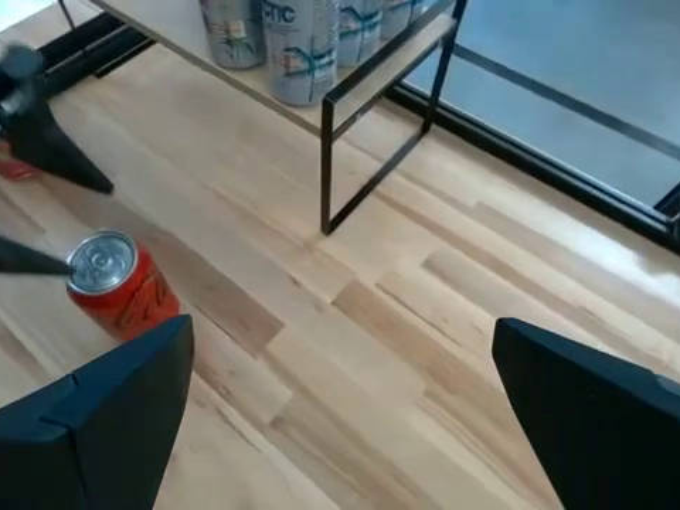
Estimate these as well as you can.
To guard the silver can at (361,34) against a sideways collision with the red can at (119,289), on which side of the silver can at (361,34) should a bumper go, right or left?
Left
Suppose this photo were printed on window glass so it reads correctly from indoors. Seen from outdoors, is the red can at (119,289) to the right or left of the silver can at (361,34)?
Right
